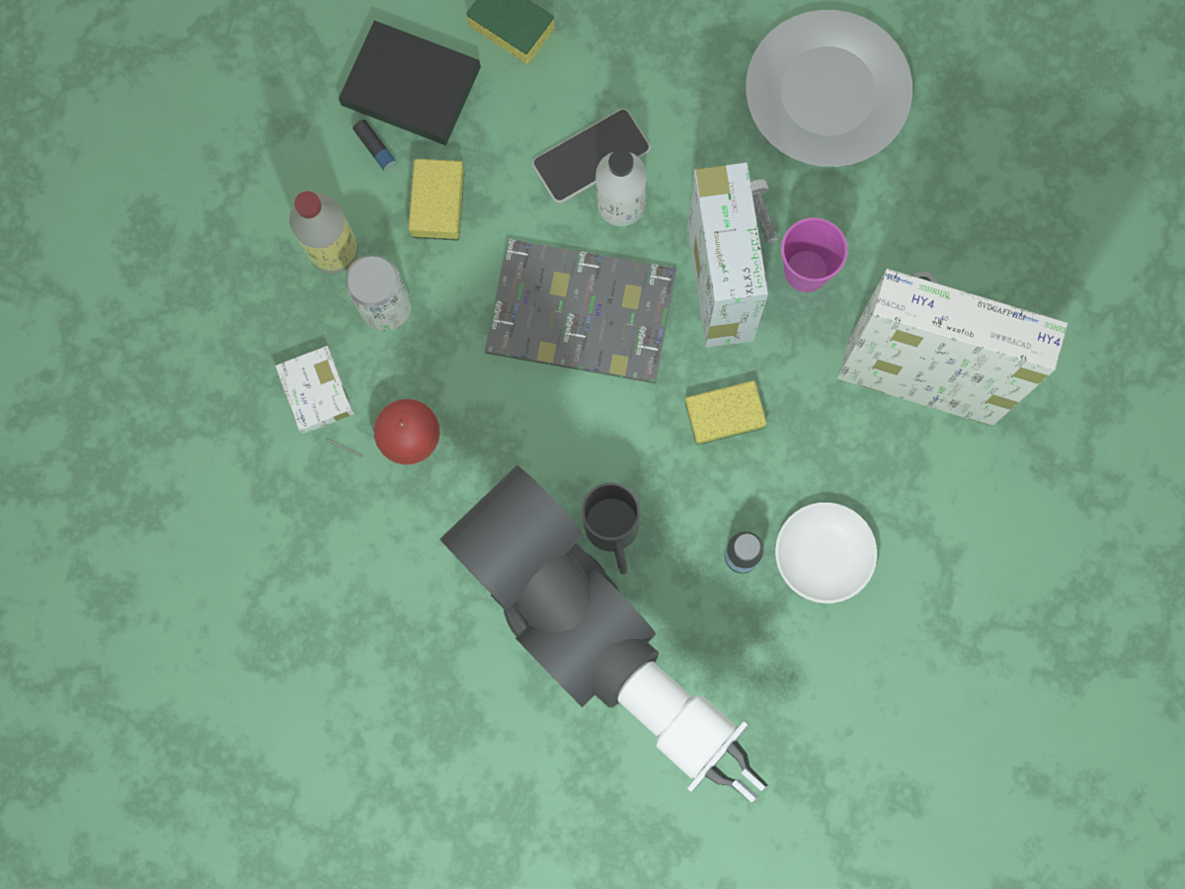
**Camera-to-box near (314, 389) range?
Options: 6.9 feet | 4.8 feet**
6.9 feet

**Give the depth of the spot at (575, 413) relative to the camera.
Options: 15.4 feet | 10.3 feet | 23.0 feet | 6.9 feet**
6.9 feet

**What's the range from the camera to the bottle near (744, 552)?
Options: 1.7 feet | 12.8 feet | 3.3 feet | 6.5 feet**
6.5 feet

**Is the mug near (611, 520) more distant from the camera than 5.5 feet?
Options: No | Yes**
Yes

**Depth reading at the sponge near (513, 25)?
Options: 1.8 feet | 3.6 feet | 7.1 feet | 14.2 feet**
7.1 feet

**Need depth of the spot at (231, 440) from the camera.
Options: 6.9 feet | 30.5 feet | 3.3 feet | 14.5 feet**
6.9 feet

